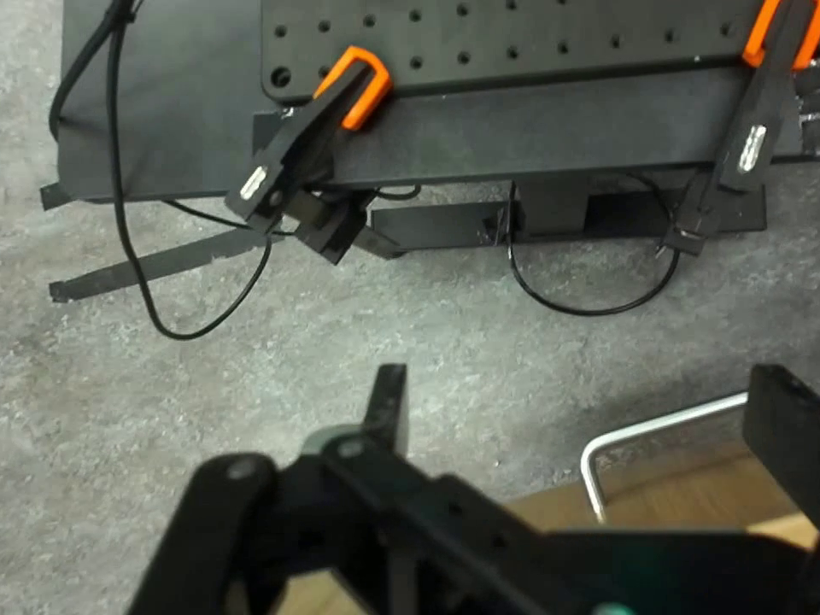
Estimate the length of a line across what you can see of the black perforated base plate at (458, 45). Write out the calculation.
Real span ≈ 23.9 cm
Edge pixels: (263, 51), (740, 51)
Apparent span = 740 - 263 = 477 px
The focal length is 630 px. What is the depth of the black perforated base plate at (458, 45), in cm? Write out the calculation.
Distance = focal length × real span / apparent span = 630 × 23.9 / 477 = 31.6 cm
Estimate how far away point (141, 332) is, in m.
1.241
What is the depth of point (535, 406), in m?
1.050
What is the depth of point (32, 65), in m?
1.324
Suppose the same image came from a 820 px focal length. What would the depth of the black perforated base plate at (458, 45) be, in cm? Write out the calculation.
Distance = focal length × real span / apparent span = 820 × 23.9 / 477 = 41.1 cm
